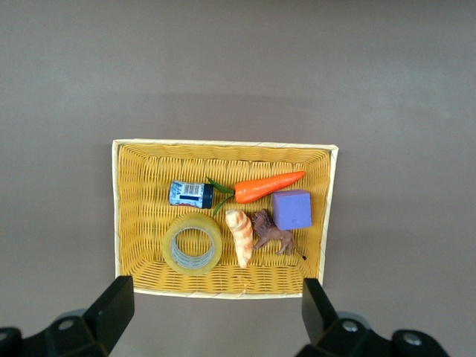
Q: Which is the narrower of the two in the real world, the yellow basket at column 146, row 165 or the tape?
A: The tape
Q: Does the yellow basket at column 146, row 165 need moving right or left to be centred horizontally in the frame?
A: Right
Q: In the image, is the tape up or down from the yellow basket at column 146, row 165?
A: Down
